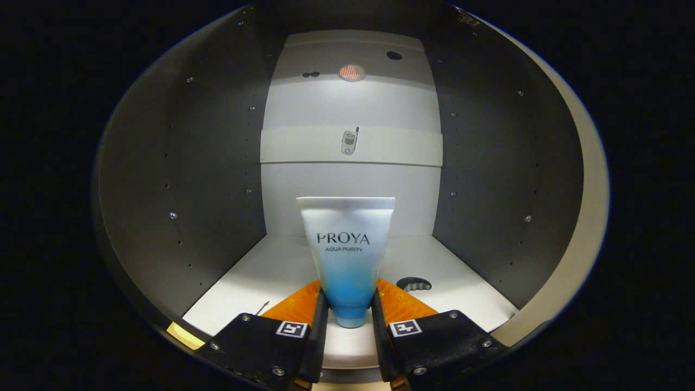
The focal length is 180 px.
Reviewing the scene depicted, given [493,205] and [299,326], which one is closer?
[299,326]

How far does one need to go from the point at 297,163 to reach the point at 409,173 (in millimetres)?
194

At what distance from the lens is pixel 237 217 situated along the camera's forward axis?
21.9cm

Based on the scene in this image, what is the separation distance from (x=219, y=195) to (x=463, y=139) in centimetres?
35.9

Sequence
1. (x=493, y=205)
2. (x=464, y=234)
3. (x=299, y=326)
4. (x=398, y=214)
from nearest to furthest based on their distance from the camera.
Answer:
(x=299, y=326) → (x=493, y=205) → (x=464, y=234) → (x=398, y=214)

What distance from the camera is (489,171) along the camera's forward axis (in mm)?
178

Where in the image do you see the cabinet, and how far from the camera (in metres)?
(255,277), 0.186 metres

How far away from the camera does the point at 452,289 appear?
170 mm

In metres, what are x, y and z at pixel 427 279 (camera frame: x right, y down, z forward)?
(0.099, 0.116, 0.200)

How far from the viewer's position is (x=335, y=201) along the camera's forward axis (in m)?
0.081

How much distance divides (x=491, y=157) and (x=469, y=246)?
15.0cm

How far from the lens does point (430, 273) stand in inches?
8.35

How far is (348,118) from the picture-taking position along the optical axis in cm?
27.7

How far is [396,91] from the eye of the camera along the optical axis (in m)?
0.273

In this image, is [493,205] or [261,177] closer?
[493,205]

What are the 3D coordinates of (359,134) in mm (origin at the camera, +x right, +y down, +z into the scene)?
(12, -133, 282)

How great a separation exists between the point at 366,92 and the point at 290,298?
1.188ft

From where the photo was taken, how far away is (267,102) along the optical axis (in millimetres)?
263
